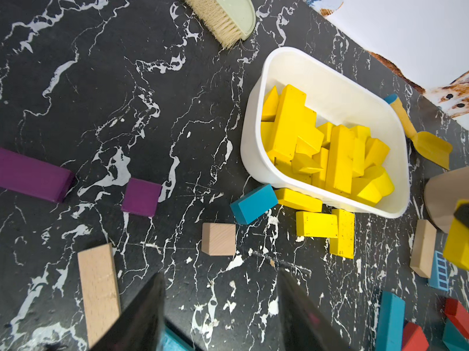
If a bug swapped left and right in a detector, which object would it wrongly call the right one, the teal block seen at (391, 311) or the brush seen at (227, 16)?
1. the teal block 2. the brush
2. the brush
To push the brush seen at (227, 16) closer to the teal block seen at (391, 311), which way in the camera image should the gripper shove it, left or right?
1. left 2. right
2. right
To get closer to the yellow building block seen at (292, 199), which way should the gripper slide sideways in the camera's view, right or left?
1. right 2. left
1. right
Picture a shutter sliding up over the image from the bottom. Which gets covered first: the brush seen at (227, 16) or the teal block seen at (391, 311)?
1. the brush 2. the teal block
2. the teal block
